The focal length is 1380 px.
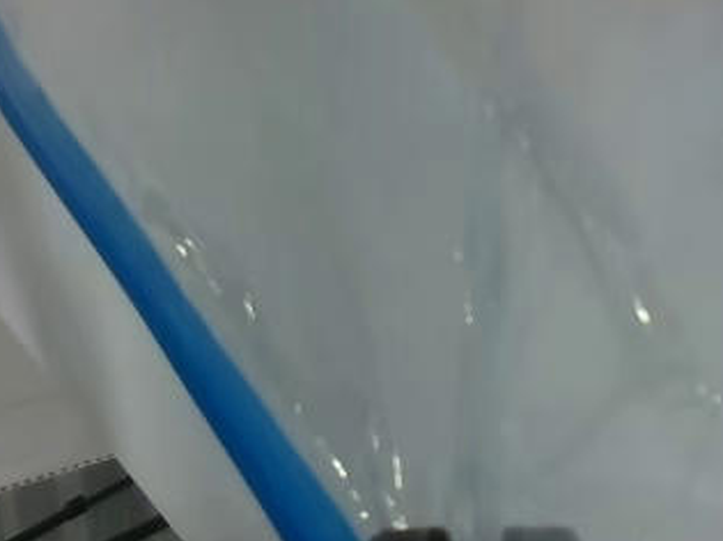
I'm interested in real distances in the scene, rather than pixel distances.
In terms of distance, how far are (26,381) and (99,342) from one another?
75.5 centimetres

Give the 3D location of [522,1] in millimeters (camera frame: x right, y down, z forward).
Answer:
(34, -57, 291)

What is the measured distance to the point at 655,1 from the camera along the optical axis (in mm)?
257

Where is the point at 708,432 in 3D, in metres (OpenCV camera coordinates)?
(0.068, 0.032, 0.269)

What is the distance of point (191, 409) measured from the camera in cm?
54.3

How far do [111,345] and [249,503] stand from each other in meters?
0.138

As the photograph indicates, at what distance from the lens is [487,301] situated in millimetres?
325

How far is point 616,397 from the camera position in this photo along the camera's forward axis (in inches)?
11.51

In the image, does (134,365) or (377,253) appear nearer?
(377,253)

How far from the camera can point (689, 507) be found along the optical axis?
0.279 m

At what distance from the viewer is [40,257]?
69.4cm

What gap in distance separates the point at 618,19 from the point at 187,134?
0.672 ft

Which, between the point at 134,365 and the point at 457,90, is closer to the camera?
the point at 457,90

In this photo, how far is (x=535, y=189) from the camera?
0.300 metres

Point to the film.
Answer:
(657, 134)

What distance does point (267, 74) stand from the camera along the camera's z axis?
40.0 centimetres

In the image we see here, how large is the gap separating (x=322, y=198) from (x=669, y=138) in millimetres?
141
